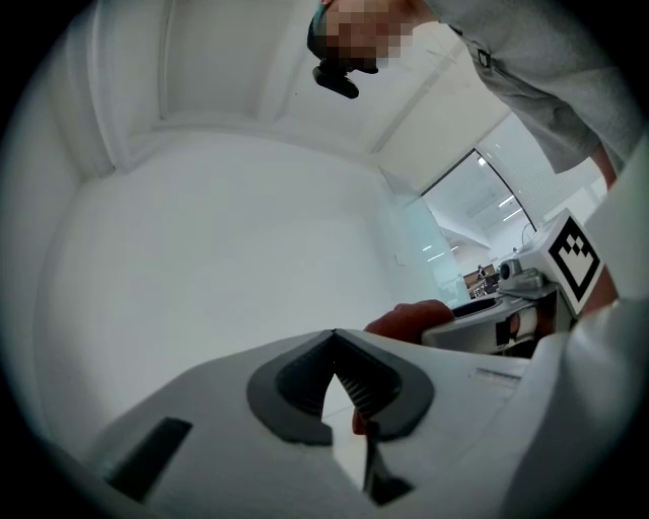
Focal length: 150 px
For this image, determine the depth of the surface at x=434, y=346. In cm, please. 10.3
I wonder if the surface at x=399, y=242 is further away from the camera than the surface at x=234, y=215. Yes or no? Yes
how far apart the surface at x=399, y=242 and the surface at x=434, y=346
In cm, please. 108.6
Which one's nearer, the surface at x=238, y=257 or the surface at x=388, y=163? surface at x=238, y=257
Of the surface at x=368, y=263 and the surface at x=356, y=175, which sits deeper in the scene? surface at x=356, y=175
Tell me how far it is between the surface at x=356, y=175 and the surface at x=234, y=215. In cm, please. 104.0
